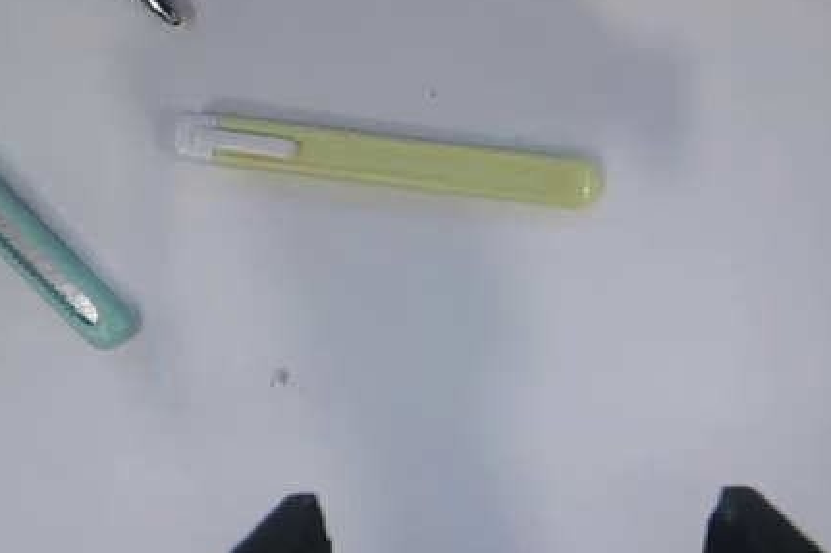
The fingertips would draw even with the yellow-green knife at <396, 164> after a forward move of 181 mm.
Measured left/right from the fingertips, the teal knife at <14, 222> sits 152 mm to the left.
Relative to the end effector, the yellow-green knife at <396, 164> falls on the left.
